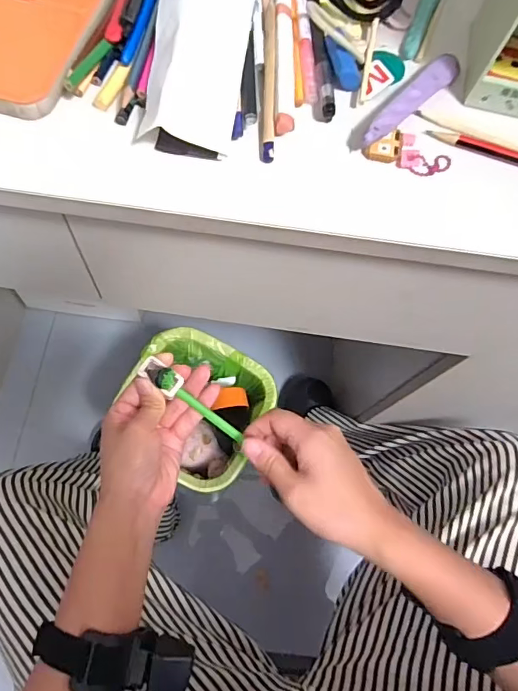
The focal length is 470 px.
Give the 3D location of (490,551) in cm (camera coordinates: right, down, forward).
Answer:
(23.5, 21.2, 51.0)

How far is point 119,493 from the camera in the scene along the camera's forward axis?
33.7 cm

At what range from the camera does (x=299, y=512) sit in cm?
33.7

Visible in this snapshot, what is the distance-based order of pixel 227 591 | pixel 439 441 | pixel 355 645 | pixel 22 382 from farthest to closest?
1. pixel 227 591
2. pixel 22 382
3. pixel 439 441
4. pixel 355 645

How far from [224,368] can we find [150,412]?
0.42 metres

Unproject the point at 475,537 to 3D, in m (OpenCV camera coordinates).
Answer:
(0.226, 0.204, 0.524)

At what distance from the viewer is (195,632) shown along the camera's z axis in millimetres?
473

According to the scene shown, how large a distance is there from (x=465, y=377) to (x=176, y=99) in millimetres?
586

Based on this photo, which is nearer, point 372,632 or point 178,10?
point 178,10

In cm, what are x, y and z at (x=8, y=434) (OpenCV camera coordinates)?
(-53.2, 19.0, 95.7)

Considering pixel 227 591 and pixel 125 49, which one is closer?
pixel 125 49

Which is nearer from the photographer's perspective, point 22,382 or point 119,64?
point 119,64

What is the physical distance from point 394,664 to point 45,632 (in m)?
0.33

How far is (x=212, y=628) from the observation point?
49.6 cm

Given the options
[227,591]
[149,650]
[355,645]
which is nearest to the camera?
[149,650]

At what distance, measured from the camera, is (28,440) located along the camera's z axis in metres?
0.97

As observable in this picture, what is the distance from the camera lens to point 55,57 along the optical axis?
0.30m

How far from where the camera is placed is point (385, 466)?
2.363 ft

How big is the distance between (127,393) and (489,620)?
29.8 centimetres

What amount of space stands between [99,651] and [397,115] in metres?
0.40

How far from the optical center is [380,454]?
2.451 feet

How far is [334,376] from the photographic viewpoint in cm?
107.4
